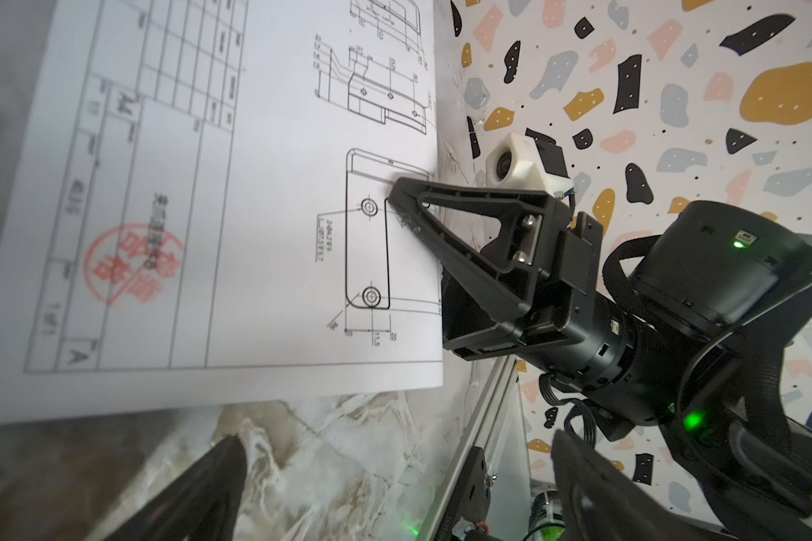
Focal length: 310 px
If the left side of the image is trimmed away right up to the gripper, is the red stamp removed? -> Yes
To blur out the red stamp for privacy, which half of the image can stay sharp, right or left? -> Right
